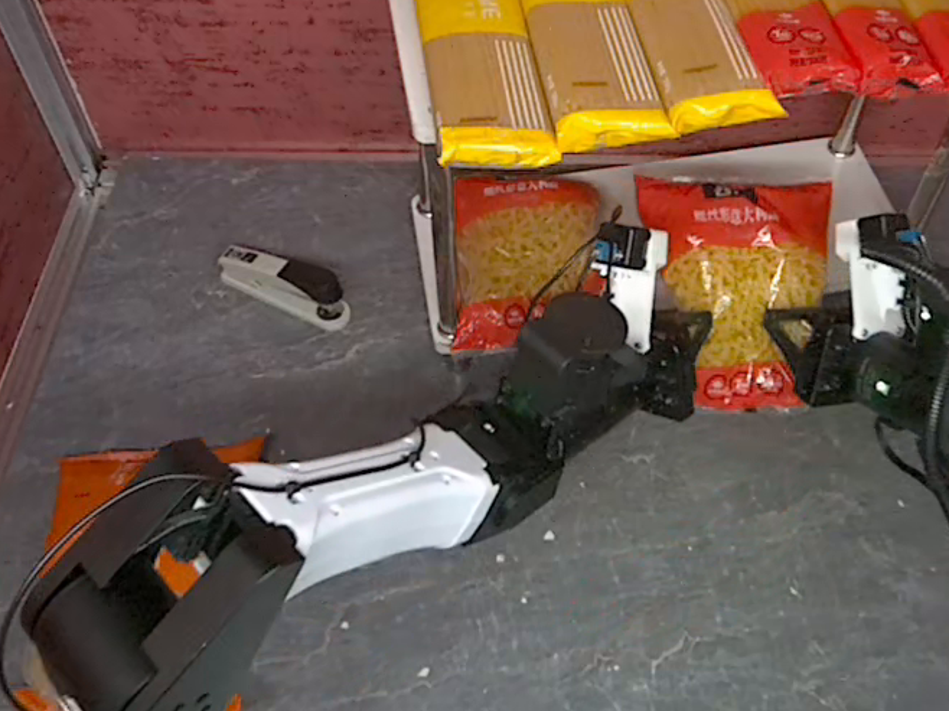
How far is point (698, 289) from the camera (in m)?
0.854
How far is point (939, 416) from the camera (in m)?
0.670
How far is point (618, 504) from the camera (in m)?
0.960
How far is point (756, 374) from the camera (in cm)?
84.9
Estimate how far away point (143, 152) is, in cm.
125.5
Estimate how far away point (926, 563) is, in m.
0.927
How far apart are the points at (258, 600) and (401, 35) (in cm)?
49.7
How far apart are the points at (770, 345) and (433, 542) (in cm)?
35.7
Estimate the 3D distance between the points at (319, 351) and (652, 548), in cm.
38.9
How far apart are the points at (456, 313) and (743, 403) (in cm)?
27.9
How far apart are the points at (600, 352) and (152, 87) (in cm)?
75.9
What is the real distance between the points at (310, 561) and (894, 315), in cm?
46.9
